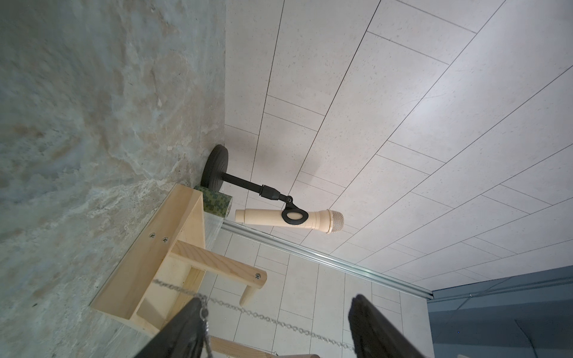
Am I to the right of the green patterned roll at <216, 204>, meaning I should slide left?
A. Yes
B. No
A
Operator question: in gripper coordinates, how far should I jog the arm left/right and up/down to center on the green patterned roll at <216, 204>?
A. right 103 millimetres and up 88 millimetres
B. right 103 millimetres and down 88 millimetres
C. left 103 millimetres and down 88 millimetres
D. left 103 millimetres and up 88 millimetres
C
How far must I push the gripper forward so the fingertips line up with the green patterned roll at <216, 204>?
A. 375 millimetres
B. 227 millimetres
B
